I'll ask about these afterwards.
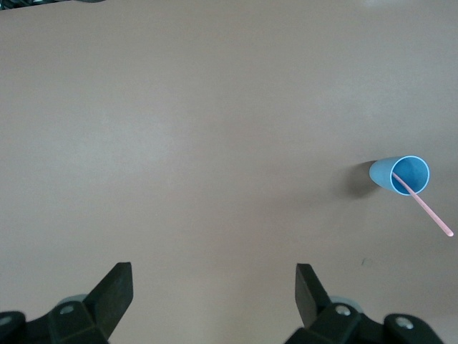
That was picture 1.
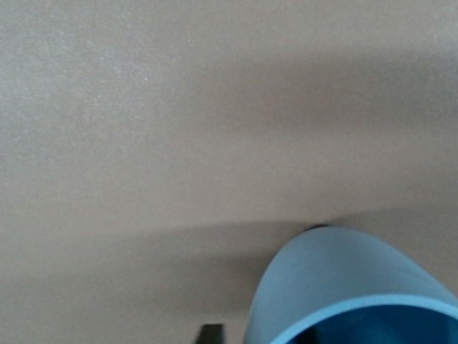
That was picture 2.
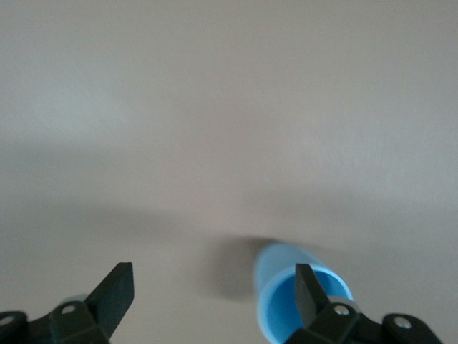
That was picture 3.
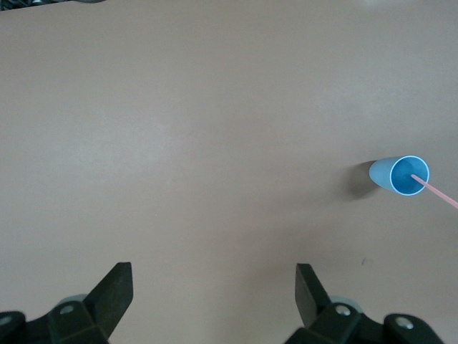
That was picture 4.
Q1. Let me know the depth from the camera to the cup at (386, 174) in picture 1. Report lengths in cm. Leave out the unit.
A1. 55.1

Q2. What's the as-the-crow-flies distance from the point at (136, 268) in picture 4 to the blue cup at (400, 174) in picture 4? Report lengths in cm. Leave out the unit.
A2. 63.7

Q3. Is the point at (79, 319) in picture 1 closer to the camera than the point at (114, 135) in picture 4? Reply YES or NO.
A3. YES

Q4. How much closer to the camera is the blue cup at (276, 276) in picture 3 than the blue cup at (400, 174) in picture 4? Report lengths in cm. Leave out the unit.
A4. 37.7

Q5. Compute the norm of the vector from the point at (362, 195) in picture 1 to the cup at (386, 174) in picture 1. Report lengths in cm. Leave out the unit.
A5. 10.3

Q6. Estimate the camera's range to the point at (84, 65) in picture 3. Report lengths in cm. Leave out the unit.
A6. 30.1

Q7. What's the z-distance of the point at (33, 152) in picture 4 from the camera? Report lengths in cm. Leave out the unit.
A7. 61.5

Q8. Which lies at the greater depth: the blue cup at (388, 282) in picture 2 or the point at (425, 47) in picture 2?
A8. point at (425, 47) in picture 2

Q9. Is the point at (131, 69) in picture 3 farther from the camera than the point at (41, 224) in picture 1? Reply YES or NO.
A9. NO

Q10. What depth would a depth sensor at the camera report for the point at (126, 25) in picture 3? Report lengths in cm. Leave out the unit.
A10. 29.9

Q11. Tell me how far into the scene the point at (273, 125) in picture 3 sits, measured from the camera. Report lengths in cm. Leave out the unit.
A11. 31.4

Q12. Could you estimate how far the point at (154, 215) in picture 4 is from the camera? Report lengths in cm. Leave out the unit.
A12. 63.5

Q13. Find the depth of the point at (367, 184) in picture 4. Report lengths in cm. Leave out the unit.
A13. 63.8

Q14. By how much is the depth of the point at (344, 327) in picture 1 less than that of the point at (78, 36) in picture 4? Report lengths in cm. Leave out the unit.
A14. 49.7

